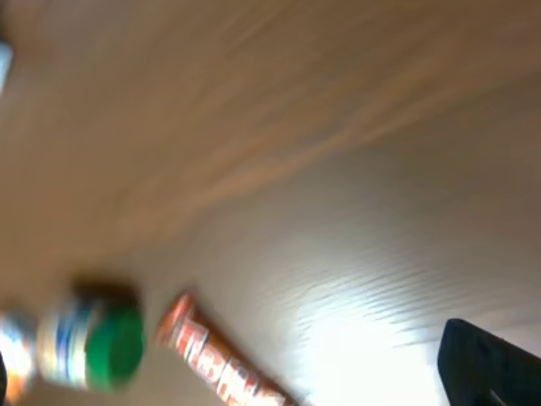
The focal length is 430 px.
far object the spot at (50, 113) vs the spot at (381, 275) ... the spot at (50, 113)
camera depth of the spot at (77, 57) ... 384mm
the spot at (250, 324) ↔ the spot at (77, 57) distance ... 296mm
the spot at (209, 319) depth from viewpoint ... 397mm
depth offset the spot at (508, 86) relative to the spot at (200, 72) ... -50mm
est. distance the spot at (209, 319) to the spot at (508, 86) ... 297mm
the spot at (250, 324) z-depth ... 387mm
